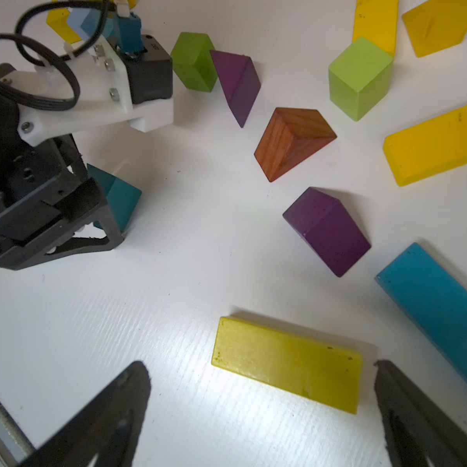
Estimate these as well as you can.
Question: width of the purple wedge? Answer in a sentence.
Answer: The breadth of the purple wedge is about 3 cm.

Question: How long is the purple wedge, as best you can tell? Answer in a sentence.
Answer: In real life, the purple wedge is about 6 cm long.

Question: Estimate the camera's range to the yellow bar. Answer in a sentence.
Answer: The yellow bar has a depth from the camera of 15 cm.

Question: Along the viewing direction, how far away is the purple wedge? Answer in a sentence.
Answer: Looking through the camera, the purple wedge is about 16 cm away.

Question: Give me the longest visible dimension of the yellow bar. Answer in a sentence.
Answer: Judging from the image, the yellow bar is about 9 cm long.

